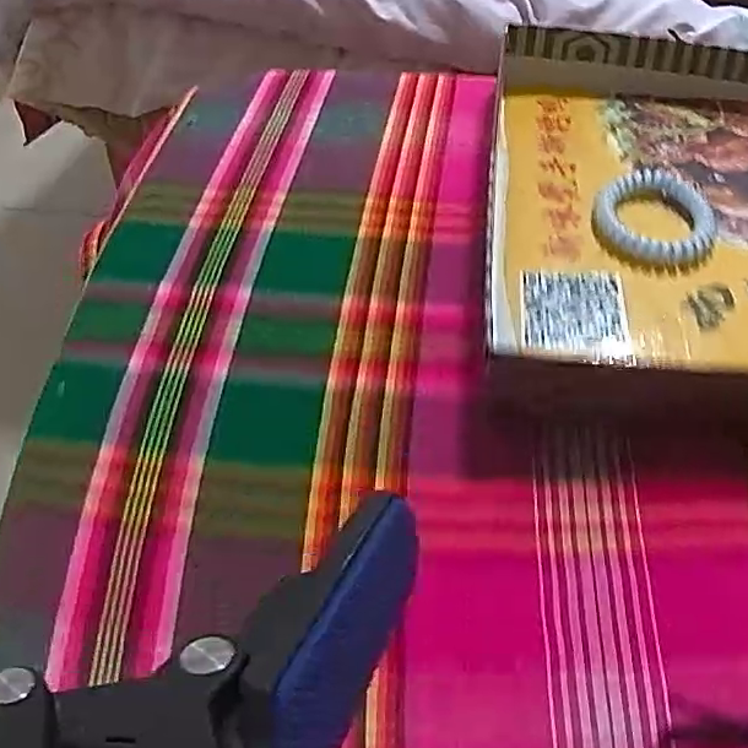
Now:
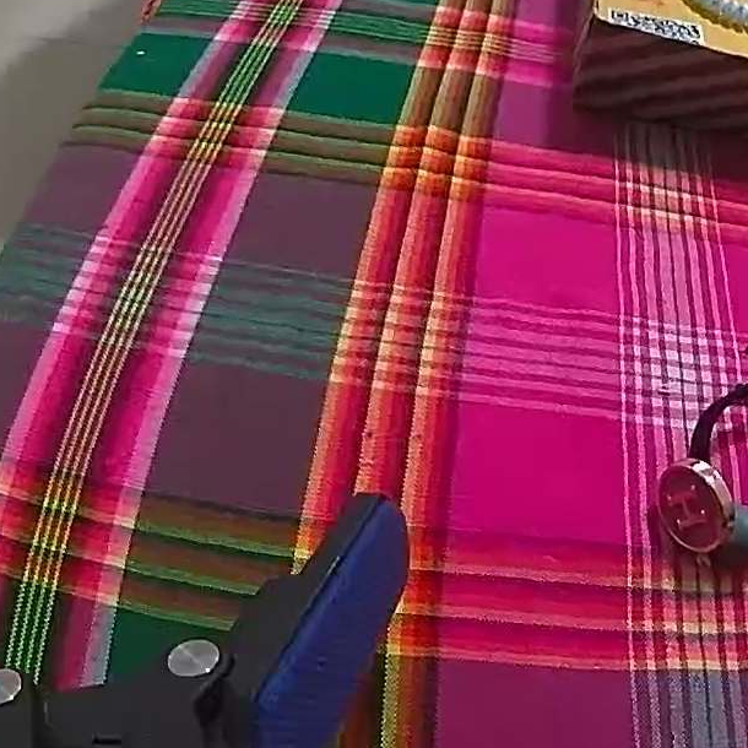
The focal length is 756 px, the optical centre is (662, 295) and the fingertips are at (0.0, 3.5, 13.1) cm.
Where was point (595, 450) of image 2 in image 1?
out of view
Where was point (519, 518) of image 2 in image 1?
out of view
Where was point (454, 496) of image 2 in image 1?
out of view
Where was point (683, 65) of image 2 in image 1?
[589, 379]
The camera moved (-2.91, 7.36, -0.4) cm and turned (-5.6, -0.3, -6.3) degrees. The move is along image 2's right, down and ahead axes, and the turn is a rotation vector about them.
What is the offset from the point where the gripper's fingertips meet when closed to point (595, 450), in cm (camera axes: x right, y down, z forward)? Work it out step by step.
In image 1: out of view, so can't triangulate
Estimated depth ≈ 17.2 cm
Right of the camera = (x − centre x) × depth / focal length = (595 − 662) × 17.2 / 756 = -1.5 cm
Down from the camera = (y − centre y) × depth / focal length = (450 − 295) × 17.2 / 756 = 3.5 cm
From the fingertips = (right, down, depth) − fingertips = (-1.5, 3.5, 17.2) − (0.0, 3.5, 13.1) = (-1.5, 0.0, 4.1) cm
Would the fingertips close on that exact spot? no
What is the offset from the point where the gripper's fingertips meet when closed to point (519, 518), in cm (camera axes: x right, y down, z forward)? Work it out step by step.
In image 1: out of view, so can't triangulate
Estimated depth ≈ 15.5 cm
Right of the camera ≈ -3.1 cm
Down from the camera ≈ 4.8 cm
From the fingertips = (right, down, depth) − fingertips = (-3.1, 4.8, 15.5) − (0.0, 3.5, 13.1) = (-3.1, 1.3, 2.4) cm
Would the fingertips close on that exact spot? no
